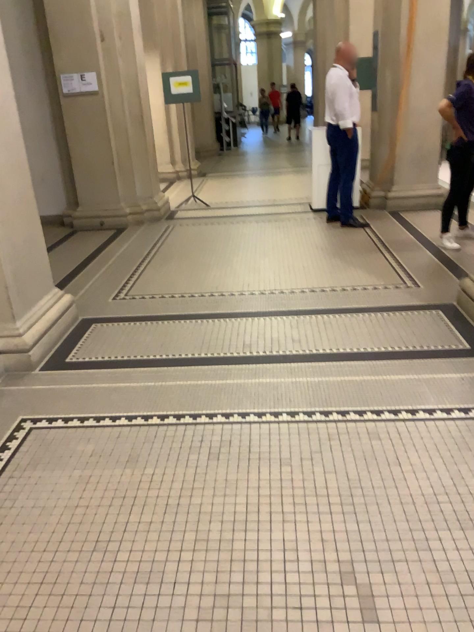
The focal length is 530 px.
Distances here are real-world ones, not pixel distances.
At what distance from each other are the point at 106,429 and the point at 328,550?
1188 millimetres

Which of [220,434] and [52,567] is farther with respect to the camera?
[220,434]

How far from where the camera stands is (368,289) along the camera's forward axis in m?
3.89

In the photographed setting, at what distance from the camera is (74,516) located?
1.98 metres

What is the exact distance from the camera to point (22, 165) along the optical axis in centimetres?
322

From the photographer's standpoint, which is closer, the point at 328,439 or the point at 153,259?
the point at 328,439

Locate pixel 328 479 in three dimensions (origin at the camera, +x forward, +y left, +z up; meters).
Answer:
(2.08, -0.36, -0.67)

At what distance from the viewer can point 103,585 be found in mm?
1693

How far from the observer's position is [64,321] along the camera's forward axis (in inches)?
142

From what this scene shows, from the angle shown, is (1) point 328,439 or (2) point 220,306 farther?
(2) point 220,306

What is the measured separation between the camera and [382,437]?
227 cm

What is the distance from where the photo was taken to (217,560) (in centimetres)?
175

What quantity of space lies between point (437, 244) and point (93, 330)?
10.1 ft

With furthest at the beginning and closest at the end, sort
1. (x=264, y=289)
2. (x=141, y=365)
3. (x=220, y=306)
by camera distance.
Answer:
(x=264, y=289)
(x=220, y=306)
(x=141, y=365)

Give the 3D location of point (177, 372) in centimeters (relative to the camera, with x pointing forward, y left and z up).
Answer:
(293, 32, -35)

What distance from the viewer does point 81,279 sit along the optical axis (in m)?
4.43

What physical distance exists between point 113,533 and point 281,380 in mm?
1206

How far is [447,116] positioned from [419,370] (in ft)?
9.62

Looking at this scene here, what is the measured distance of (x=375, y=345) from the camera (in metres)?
3.10

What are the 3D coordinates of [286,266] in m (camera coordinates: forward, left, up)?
(4.47, -0.43, 0.36)

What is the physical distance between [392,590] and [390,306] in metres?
2.24

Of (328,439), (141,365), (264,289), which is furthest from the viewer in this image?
(264,289)

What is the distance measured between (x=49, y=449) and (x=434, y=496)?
1627 mm
